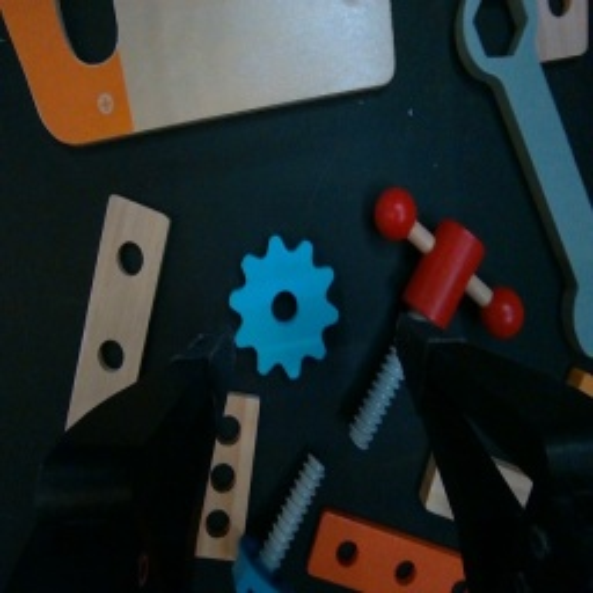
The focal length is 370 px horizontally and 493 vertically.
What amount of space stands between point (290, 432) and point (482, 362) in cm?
11.8

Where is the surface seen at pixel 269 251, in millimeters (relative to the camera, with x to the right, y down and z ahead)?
(-14, -16, 180)

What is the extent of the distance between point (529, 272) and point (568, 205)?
0.101 feet

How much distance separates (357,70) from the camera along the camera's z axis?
174mm

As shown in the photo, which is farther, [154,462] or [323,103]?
[323,103]

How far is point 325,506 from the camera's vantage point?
20.2 centimetres

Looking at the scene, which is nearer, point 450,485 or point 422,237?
point 450,485

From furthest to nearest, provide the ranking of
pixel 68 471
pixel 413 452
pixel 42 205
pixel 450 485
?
pixel 413 452 → pixel 42 205 → pixel 450 485 → pixel 68 471

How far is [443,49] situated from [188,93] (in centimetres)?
12.7

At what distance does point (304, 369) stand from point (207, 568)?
0.330ft

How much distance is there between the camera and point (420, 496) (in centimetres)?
20.4

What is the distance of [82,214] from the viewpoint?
6.93 inches

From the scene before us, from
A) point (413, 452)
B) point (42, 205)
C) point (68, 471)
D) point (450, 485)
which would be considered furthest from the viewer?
point (413, 452)

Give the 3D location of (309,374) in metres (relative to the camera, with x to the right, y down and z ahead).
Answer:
(0.006, 0.032, 0.195)

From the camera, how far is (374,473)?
0.203m

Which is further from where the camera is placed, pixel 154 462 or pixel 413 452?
pixel 413 452

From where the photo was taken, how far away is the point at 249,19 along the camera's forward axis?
0.551 ft

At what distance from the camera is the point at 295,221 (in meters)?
0.186

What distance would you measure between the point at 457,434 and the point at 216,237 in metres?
0.127

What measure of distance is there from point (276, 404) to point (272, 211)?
7.6 cm

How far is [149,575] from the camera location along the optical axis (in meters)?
0.077

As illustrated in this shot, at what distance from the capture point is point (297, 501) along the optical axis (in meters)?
0.187

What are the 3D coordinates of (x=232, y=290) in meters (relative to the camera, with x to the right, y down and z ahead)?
(-0.034, -0.002, 0.187)
